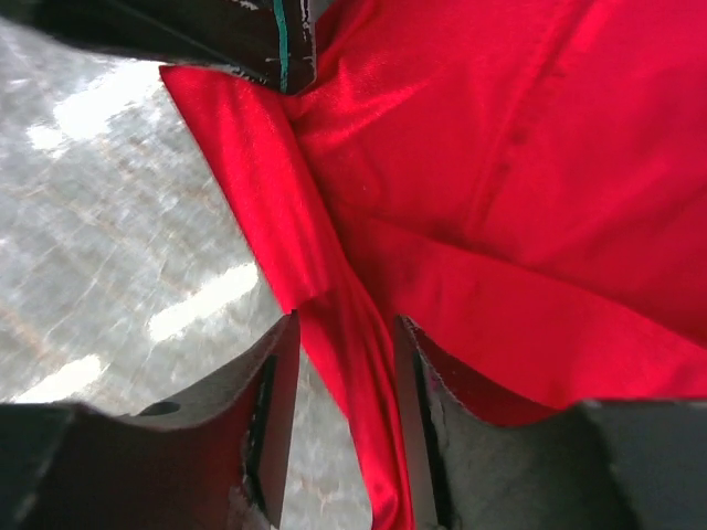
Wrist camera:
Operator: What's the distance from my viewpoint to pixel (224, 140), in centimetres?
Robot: About 14.9cm.
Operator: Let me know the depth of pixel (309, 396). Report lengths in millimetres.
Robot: Roughly 192mm.
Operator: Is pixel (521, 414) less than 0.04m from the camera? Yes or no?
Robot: No.
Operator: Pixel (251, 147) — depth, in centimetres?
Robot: The depth is 15.1cm.
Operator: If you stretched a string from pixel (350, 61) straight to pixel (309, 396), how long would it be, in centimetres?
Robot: About 13.7cm apart.
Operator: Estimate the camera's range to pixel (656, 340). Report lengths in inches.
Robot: Somewhere near 7.6in.
